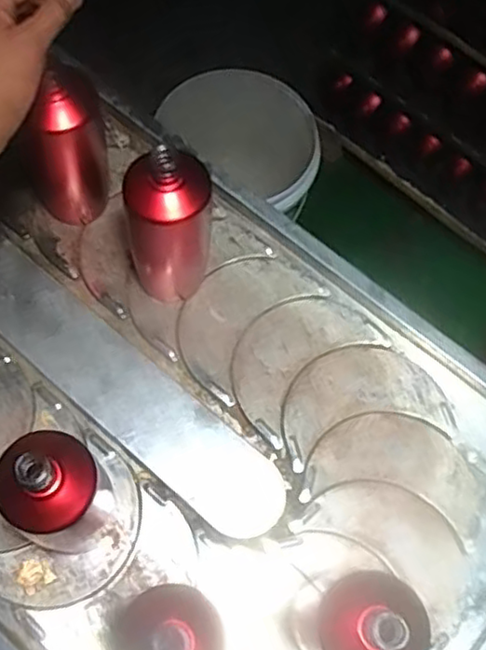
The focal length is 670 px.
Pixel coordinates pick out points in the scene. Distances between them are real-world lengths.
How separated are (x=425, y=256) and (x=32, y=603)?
1205 millimetres

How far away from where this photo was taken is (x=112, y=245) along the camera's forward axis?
0.77m

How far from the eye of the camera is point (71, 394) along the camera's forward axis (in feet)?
2.21

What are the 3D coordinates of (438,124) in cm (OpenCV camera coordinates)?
(38.4, -39.2, 140.0)

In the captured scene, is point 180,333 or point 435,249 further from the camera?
point 435,249

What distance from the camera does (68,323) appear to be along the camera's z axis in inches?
27.67

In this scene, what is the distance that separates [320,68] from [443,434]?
0.99m

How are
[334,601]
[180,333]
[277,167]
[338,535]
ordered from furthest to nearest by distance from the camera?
[277,167] → [180,333] → [338,535] → [334,601]

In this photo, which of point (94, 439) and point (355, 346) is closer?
point (94, 439)

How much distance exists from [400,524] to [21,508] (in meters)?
0.38

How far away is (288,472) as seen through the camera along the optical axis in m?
0.68

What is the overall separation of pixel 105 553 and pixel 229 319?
27.9 cm

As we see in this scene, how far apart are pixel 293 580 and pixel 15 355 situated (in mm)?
365

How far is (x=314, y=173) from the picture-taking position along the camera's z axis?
124.5 cm

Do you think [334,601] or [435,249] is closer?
[334,601]

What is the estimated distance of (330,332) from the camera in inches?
29.24

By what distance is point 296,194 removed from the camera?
1238 millimetres

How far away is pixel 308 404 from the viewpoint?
706 mm

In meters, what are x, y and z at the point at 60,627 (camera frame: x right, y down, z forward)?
(-0.171, 0.284, 0.596)

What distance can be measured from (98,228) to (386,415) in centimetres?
38.8

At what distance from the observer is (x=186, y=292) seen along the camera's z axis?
0.73m

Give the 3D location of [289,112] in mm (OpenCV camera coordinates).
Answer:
(84, -400, 1325)

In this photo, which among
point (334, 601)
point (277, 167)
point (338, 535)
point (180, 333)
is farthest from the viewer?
point (277, 167)
